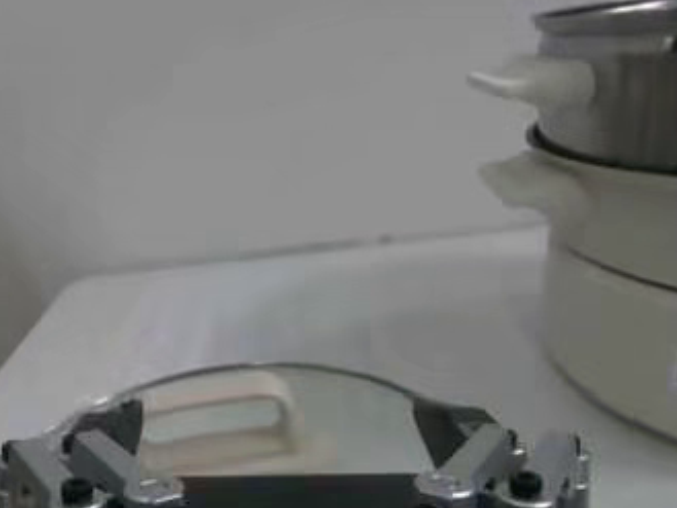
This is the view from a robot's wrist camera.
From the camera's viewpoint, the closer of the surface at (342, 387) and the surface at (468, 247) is the surface at (342, 387).
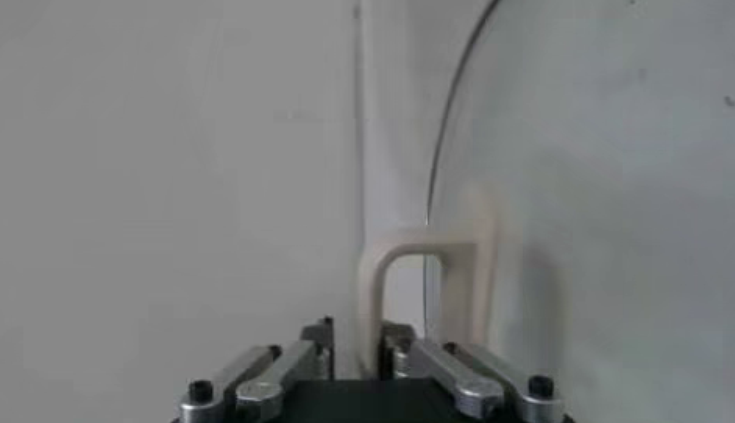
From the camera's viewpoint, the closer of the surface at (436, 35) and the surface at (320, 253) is the surface at (436, 35).
